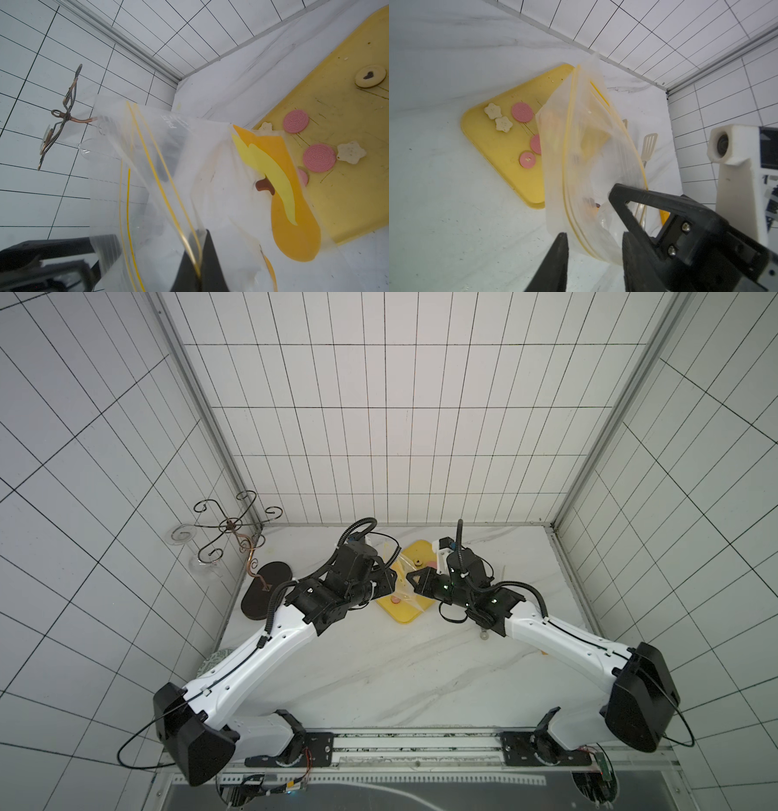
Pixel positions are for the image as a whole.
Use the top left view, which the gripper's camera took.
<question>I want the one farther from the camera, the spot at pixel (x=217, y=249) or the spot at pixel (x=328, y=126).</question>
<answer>My answer is the spot at pixel (x=328, y=126).</answer>
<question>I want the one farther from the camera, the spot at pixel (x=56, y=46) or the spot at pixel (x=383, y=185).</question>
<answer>My answer is the spot at pixel (x=56, y=46).</answer>
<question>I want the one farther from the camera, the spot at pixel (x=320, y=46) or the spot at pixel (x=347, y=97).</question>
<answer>My answer is the spot at pixel (x=320, y=46).</answer>
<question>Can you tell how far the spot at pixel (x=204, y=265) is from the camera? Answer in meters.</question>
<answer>Depth: 0.073m.</answer>
